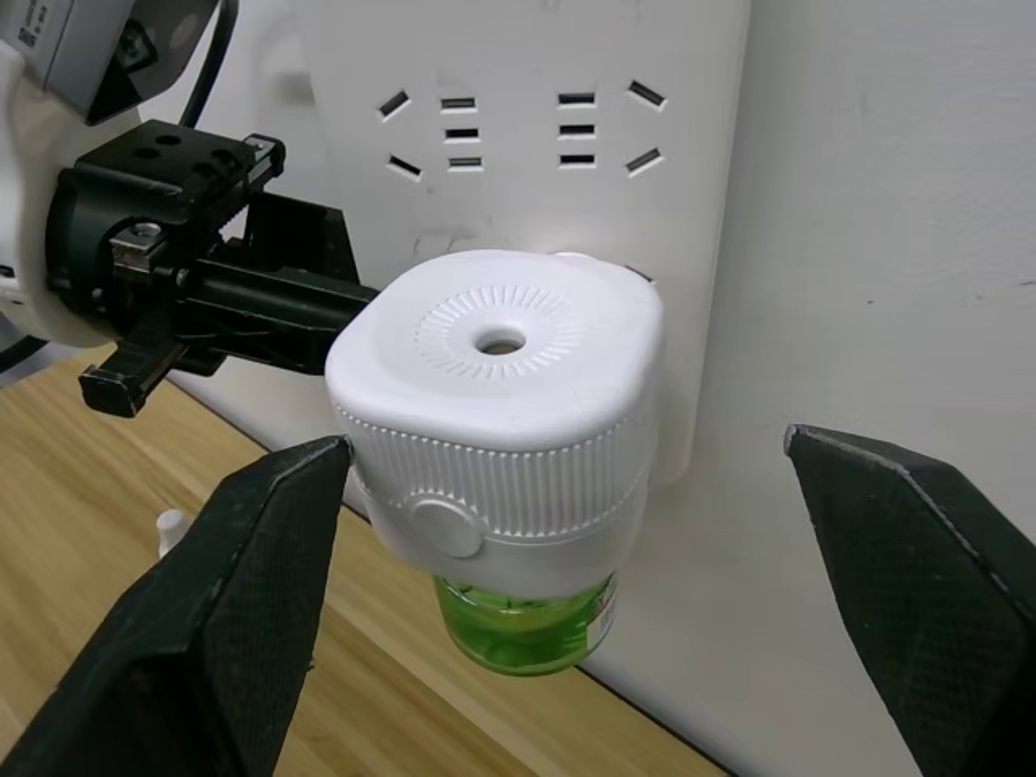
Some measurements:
Input: Would you mind estimating how wide the white cap at pixel column 494, row 381 is, in metres?
Output: 0.053 m
Input: Can you tell how far the white cap at pixel column 494, row 381 is from the camera, in metres?
Output: 0.100 m
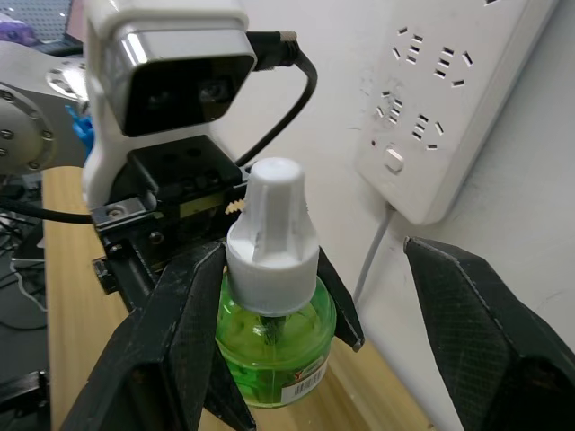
Input: Would you mind estimating how wide the small white cap is, in metres?
Output: 0.027 m
Input: Can you tell how far the small white cap is from the camera, in metres?
Output: 0.100 m
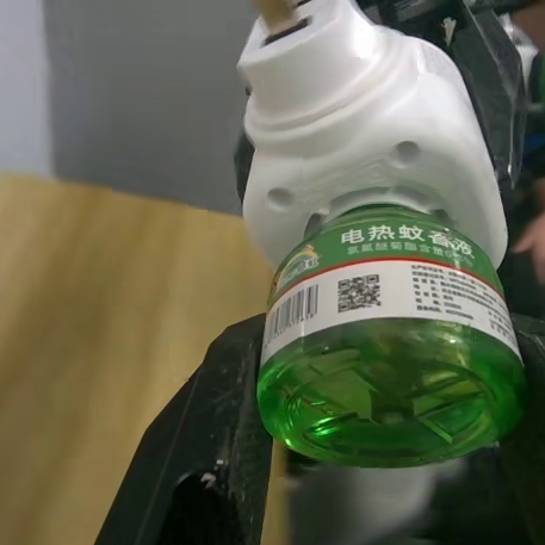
Input: Would you mind estimating how wide the green liquid bottle is, in metres?
Output: 0.038 m
Input: Can you tell how far the green liquid bottle is from the camera, in metres?
Output: 0.064 m
